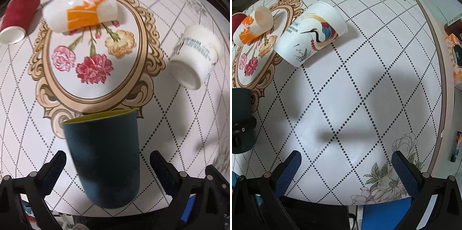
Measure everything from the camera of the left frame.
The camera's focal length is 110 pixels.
**Say the depth of the painted flower medallion located at (92, 58).**
approximately 123 mm

**Less than 200 mm from the camera: is that where the surface at (19, 125) is? (yes/no)**
yes

**What depth does the camera see the surface at (175, 148) at?**
approximately 137 mm

**Straight-line distance, the surface at (176, 142) to the surface at (28, 151)?**
approximately 230 mm

